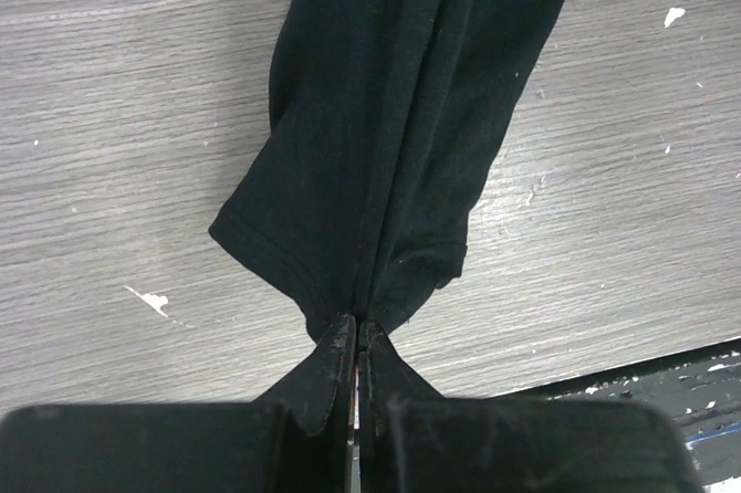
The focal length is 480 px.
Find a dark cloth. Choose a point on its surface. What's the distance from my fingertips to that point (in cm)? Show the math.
Where the fingertips would meet: at (354, 325), depth ≈ 14.9 cm
Dark cloth: at (399, 74), depth ≈ 17.0 cm
Ahead = object depth − fingertip depth = 17.0 − 14.9 = 2.1 cm
Right of the fingertips ≈ 1.6 cm
Down from the fingertips ≈ -8.7 cm
Total distance = √(ahead² + right² + down²) = √(2.1² + 1.6² + (-8.7)²) = 9.1 cm
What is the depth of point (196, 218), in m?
0.217
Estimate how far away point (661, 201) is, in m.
0.256
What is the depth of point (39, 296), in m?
0.217
